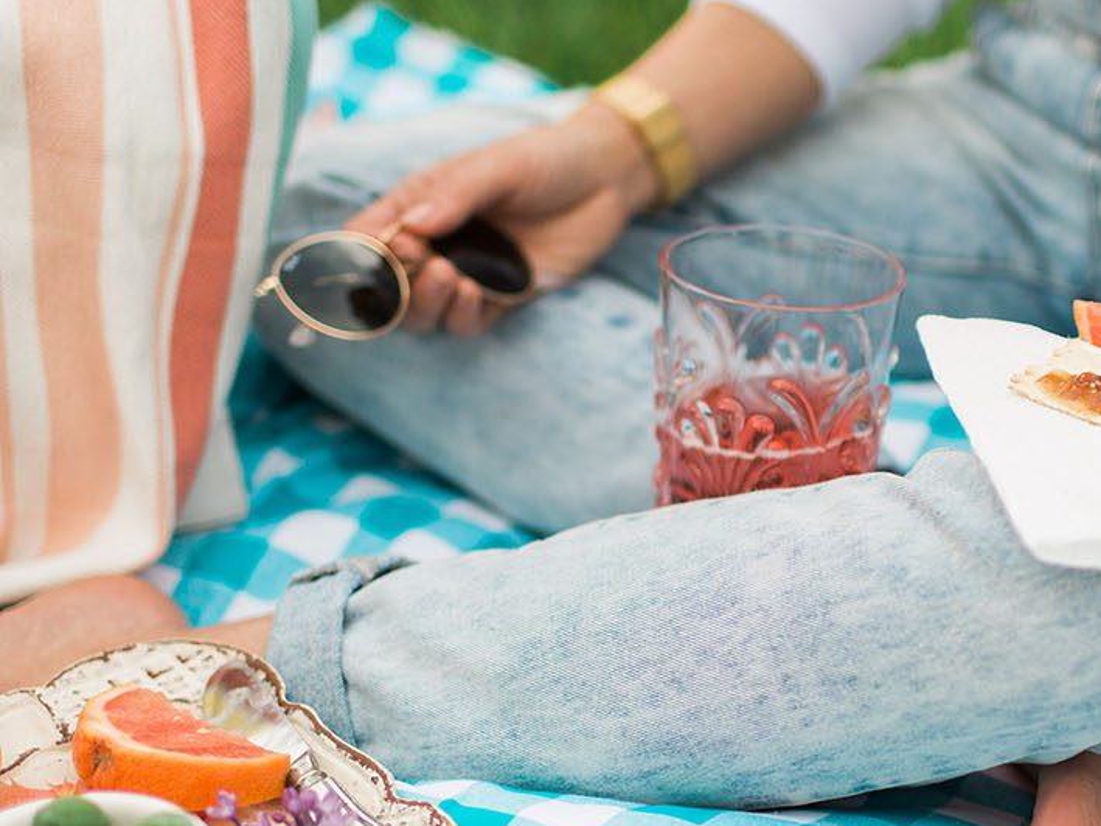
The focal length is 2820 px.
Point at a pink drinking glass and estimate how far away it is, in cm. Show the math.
Pixel: (772, 359)
Opposite edges: (712, 499), (822, 233)
Span in the image = √((822 - 712)² + (499 - 233)²) = 288 px
Real span ≈ 10.1 cm
Depth = focal length · real span / span in the image = 2820 · 10.1 / 288 = 98.9 cm
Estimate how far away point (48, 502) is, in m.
1.038
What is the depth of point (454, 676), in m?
0.942
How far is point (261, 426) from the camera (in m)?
1.227
